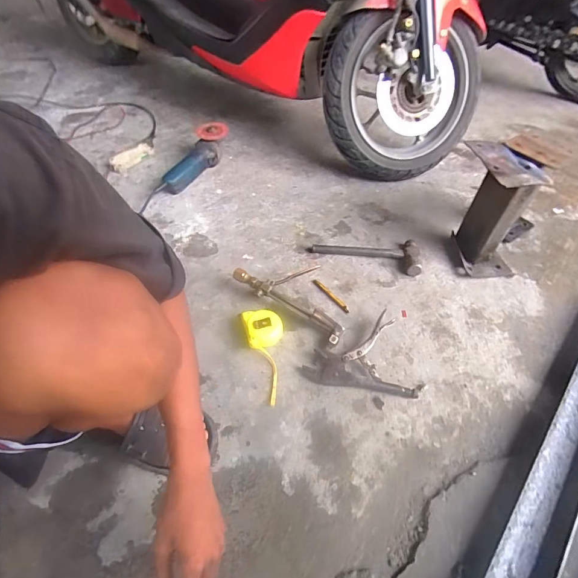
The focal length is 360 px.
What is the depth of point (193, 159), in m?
1.014
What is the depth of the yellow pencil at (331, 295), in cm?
81.5
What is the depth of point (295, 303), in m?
0.762
